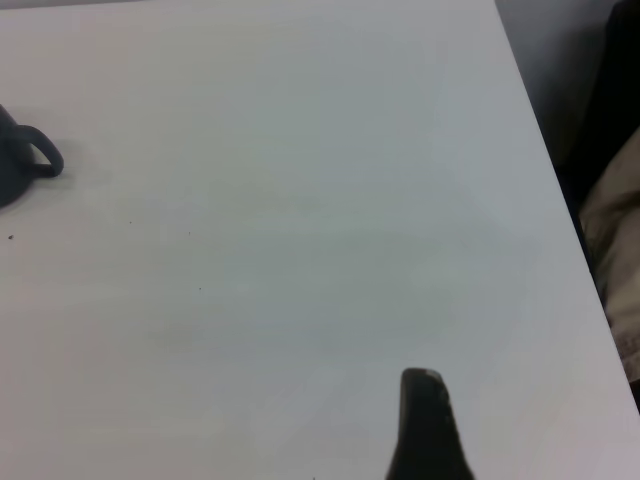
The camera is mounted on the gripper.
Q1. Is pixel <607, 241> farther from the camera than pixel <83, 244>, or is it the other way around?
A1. pixel <607, 241>

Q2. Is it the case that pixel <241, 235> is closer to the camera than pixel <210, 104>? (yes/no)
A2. Yes.

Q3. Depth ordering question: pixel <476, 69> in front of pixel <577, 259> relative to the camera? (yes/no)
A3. No.

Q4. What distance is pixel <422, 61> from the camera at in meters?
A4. 0.663

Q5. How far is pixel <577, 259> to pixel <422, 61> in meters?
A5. 0.273

